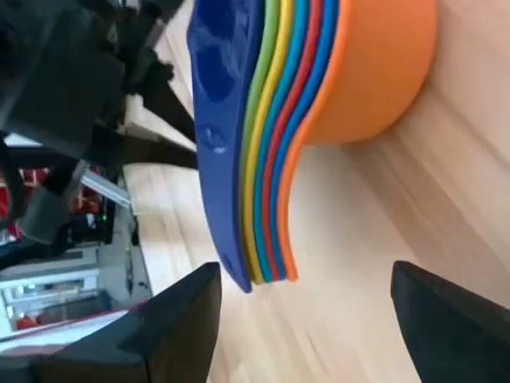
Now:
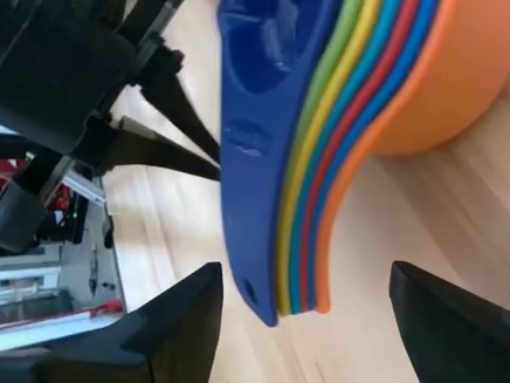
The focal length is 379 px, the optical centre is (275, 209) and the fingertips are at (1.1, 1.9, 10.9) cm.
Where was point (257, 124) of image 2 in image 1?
[217, 127]
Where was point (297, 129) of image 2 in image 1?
[244, 130]
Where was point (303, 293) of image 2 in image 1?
[272, 264]
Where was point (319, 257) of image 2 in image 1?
[278, 234]
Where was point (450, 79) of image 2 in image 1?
[367, 78]
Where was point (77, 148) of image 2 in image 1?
[87, 152]
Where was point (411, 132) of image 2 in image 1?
[348, 124]
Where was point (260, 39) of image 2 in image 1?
[221, 57]
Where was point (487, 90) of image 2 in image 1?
[409, 83]
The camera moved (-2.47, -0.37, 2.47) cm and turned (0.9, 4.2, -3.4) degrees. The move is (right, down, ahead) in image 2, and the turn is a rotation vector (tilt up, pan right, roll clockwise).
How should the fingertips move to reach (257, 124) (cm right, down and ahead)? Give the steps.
Same point in image 1: (217, 127)
Lens distortion: small
Without the rotation = (217, 127) rotated by (-0.9, -4.2, 3.4) degrees = (193, 128)
Parallax in x = 193 - 257 = -64 px
Pixels from centre = 193 - 275 = -82 px
Depth = (focal length * move right - pixels from centre * move ahead) / parallax = (379 * (-2.47) - (-82) * 2.47) / (-64) = (-936.13 - (-202.54)) / (-64) = -733.59 / (-64) = 11.5 cm
Right of the camera = (x - centre x) * depth / focal length = (257 - 275) * 11.5 / 379 = -0.5 cm
Down from the camera = (y - centre y) * depth / focal length = (124 - 209) * 11.5 / 379 = -2.6 cm
Offset = (right, down, depth) - fingertips = (-0.5, -2.6, 11.5) - (1.1, 1.9, 10.9) = (-1.6, -4.5, 0.6) cm
Between the fingers? no
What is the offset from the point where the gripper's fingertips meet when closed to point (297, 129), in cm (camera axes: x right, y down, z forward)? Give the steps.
Same point in image 1: (244, 130)
Lens distortion: small
Without the rotation = (244, 130) rotated by (-0.9, -4.2, 3.4) degrees = (221, 133)
Parallax in x = 221 - 297 = -76 px
Pixels from centre = 221 - 275 = -54 px
Depth = (focal length * move right - pixels from centre * move ahead) / parallax = (379 * (-2.47) - (-54) * 2.47) / (-76) = (-936.13 - (-133.38)) / (-76) = -802.75 / (-76) = 10.6 cm
Right of the camera = (x - centre x) * depth / focal length = (297 - 275) * 10.6 / 379 = 0.6 cm
Down from the camera = (y - centre y) * depth / focal length = (129 - 209) * 10.6 / 379 = -2.2 cm
Offset = (right, down, depth) - fingertips = (0.6, -2.2, 10.6) - (1.1, 1.9, 10.9) = (-0.5, -4.1, -0.3) cm
Between the fingers? no
